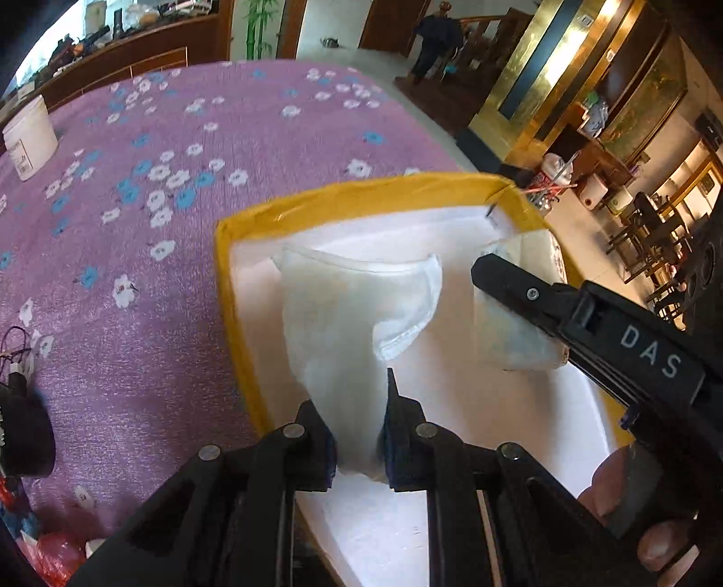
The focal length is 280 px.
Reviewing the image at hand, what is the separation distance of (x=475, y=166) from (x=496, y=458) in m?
2.21

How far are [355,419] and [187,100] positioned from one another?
0.43 meters

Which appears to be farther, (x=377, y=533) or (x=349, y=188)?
(x=349, y=188)

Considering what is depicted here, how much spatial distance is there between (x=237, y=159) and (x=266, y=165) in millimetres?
30

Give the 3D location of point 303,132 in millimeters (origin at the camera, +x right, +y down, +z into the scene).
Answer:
(-60, -181, 250)

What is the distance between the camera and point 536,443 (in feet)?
0.49

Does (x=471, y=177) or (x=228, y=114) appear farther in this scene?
(x=228, y=114)

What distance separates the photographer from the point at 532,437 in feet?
0.49

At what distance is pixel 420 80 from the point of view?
88.37 inches

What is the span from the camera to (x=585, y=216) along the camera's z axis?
221.5cm

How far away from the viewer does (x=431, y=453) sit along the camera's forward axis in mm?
64

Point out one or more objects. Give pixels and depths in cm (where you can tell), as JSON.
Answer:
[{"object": "white tub", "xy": [30, 136]}, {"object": "pack", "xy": [511, 334], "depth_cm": 11.2}, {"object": "purple cloth", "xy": [181, 226], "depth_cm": 16.8}, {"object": "white cloth", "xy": [344, 316]}, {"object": "white foam box", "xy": [520, 407], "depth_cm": 15.8}]

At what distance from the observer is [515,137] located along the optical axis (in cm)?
140.0

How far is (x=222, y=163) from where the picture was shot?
0.20 m

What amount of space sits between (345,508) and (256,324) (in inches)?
4.41

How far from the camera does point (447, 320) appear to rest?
0.17 metres

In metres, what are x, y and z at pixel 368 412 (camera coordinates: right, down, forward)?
(0.003, 0.032, 0.077)

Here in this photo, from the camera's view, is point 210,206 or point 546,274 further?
point 210,206
